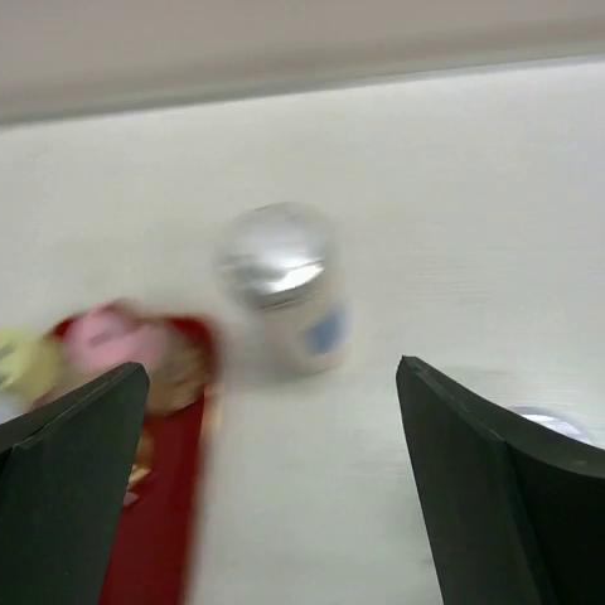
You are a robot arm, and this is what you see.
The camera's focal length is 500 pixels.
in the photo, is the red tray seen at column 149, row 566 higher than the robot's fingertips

No.

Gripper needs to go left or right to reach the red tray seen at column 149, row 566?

Left, no doubt.

